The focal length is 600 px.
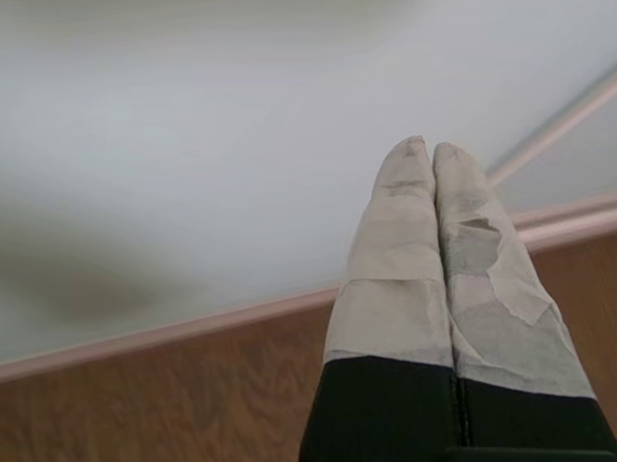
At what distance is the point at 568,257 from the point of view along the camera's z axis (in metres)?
0.990

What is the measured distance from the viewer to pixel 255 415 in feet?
2.693

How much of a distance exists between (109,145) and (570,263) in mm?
875

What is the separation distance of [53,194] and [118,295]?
26.1cm

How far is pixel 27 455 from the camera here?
76.4 cm

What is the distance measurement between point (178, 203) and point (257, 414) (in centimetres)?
49.0

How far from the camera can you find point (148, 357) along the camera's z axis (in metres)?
0.819

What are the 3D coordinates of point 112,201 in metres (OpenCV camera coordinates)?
(-0.118, -0.019, 0.378)

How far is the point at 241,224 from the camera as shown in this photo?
48.7 centimetres

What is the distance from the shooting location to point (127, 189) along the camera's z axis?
366mm

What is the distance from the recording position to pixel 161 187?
0.375m

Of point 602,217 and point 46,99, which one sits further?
point 602,217

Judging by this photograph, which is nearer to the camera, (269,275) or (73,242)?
(73,242)

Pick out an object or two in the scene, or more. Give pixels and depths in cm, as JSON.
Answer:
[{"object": "door", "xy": [145, 135], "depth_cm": 31.1}]

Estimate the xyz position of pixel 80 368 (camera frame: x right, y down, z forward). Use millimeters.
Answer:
(-285, 173, 801)

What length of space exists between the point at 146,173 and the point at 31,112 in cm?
9.2

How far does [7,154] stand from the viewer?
295mm

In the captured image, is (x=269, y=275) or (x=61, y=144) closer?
(x=61, y=144)
